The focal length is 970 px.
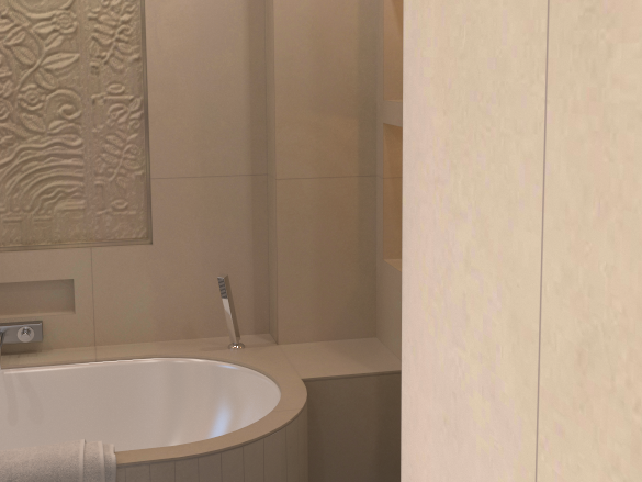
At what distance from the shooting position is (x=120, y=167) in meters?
3.45

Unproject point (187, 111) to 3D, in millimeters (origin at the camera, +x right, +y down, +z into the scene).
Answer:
(-476, -461, 3439)

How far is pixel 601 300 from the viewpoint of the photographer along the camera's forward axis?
0.40 m

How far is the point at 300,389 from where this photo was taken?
306 centimetres

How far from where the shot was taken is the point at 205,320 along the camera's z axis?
360 cm

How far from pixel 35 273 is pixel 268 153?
93 centimetres

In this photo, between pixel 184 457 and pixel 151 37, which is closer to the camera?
pixel 184 457

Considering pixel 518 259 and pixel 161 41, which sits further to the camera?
pixel 161 41

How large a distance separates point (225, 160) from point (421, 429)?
2.93 meters

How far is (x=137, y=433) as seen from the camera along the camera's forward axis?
3.36 meters

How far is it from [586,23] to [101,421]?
314 cm

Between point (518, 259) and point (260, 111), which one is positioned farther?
point (260, 111)

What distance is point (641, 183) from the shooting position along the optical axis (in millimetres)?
367

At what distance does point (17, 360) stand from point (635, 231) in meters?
3.23

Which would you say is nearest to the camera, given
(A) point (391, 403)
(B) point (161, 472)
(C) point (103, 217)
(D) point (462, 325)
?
(D) point (462, 325)

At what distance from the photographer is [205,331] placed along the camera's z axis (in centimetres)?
360

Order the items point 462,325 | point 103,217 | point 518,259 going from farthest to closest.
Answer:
1. point 103,217
2. point 462,325
3. point 518,259

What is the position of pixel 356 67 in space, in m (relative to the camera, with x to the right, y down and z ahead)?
(0.12, -0.61, 3.40)

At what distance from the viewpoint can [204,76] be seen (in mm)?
3432

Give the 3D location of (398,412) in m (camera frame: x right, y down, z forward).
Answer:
(0.26, 0.57, 3.26)

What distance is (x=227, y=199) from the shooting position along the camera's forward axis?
353cm

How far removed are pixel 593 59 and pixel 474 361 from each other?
0.66 ft

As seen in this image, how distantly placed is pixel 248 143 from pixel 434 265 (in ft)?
9.72
